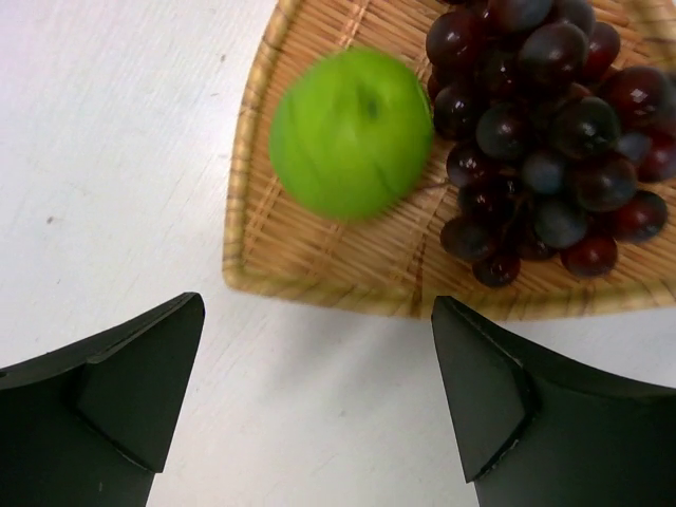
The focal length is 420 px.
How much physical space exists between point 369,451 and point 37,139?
10.97 inches

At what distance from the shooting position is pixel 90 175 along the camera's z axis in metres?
0.24

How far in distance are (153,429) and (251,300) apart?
13.9 cm

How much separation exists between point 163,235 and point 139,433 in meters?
0.16

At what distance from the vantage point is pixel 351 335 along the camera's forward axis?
9.69 inches

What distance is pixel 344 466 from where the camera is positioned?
10.59 inches

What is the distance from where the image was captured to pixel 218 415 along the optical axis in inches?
10.76

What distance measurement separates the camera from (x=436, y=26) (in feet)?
0.49

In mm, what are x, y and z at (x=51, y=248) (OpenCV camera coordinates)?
(-177, -6, 260)

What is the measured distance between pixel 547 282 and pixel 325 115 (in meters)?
0.12

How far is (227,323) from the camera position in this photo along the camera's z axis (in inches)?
10.07

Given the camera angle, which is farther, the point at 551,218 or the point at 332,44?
the point at 332,44

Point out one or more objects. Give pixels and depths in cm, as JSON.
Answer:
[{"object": "grapes", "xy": [544, 127], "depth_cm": 14.2}, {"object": "fruit bowl", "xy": [317, 269], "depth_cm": 21.3}]

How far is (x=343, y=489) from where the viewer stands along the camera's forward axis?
0.897 feet

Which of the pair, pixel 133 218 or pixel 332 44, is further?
pixel 133 218

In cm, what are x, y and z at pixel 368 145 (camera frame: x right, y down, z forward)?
(1.4, -4.0, 14.8)

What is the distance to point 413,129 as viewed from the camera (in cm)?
15.2

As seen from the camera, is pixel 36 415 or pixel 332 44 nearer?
pixel 36 415
